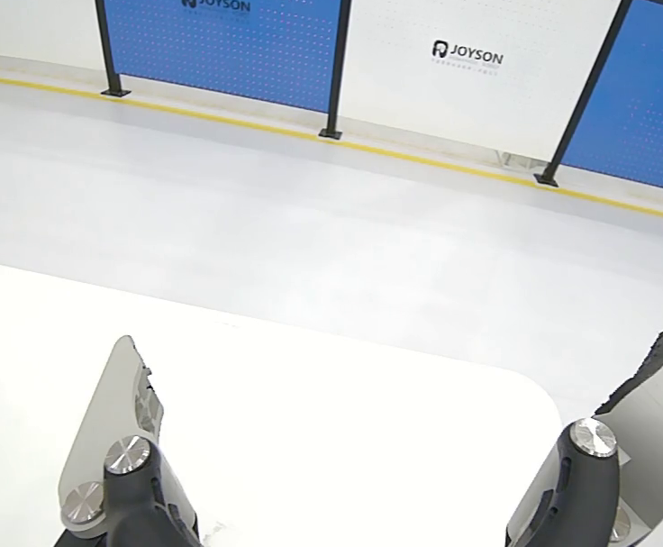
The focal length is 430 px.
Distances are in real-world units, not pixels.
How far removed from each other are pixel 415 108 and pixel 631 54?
121.6 centimetres

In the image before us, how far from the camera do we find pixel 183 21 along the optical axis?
2518mm

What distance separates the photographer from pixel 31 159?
207.4cm

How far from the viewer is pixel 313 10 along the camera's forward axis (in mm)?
2347

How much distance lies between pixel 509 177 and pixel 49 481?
2.570 m

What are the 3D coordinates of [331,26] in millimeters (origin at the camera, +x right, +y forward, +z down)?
(-24, 2375, -1291)

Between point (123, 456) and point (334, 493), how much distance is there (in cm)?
29.2

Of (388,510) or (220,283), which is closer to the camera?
(388,510)

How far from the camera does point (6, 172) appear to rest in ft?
6.481

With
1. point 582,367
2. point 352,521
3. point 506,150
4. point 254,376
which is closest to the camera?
point 352,521

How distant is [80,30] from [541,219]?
111.29 inches

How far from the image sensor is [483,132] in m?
2.541

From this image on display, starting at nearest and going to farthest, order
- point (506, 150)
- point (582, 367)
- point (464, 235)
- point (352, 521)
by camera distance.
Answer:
point (352, 521)
point (582, 367)
point (464, 235)
point (506, 150)

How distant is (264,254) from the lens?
5.609ft

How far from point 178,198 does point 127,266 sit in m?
0.451

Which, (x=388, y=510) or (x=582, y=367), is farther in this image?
(x=582, y=367)

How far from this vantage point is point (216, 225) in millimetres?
1825

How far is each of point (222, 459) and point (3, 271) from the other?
13.82 inches

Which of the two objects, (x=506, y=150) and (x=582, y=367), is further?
(x=506, y=150)

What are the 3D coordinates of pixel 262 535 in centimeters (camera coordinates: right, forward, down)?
(-5.5, 31.0, 19.3)

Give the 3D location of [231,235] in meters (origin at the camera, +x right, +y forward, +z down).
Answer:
(-0.419, 1.779, -0.137)

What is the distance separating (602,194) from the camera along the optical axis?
249.6 centimetres

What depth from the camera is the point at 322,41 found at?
2.419 metres
